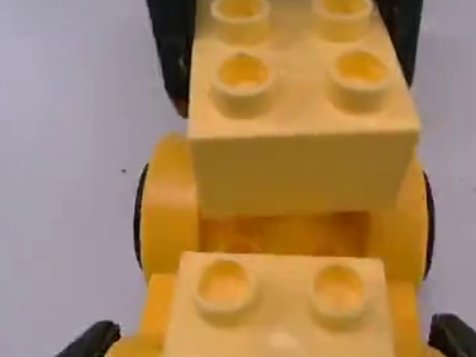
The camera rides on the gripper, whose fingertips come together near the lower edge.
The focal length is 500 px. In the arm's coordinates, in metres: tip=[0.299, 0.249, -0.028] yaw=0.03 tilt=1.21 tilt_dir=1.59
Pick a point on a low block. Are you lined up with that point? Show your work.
Low block: at (275, 343)
Going straight down, the gripper lands at: (279, 347)
Gap right in the image: about 0.000 m
Gap up in the image: about -0.011 m
Image right, in the arm's axes = (cos(yaw), sin(yaw)) = (cos(0.03), sin(0.03)) = (1.000, 0.030)
Image up, in the arm's axes = (-sin(yaw), cos(yaw)) = (-0.030, 1.000)
Move = gap right * image right + gap up * image up = 0.000 * (1.000, 0.030) + (-0.011) * (-0.030, 1.000) = (0.000, -0.011) m
Goal = tip + move = (0.299, 0.249) + (0.000, -0.011) = (0.299, 0.238) m
Length of the move = sqrt(0.000^2 + (-0.011)^2) = 0.011 m
Lined up (within 0.02 m)? 0.011 < 0.02, so yes
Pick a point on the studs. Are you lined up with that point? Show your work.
Studs: at (244, 77)
Going straight down, the gripper lands at: (279, 347)
Gap right in the image: about -0.005 m
Gap up in the image: about 0.023 m
Image right, in the arm's axes = (cos(yaw), sin(yaw)) = (cos(0.03), sin(0.03)) = (1.000, 0.030)
Image up, in the arm's axes = (-sin(yaw), cos(yaw)) = (-0.030, 1.000)
Move = gap right * image right + gap up * image up = -0.005 * (1.000, 0.030) + 0.023 * (-0.030, 1.000) = (-0.006, 0.023) m
Goal = tip + move = (0.299, 0.249) + (-0.006, 0.023) = (0.293, 0.272) m
Length of the move = sqrt((-0.006)^2 + 0.023^2) = 0.024 m
Lined up (within 0.02 m)? 0.024 >= 0.02, so no
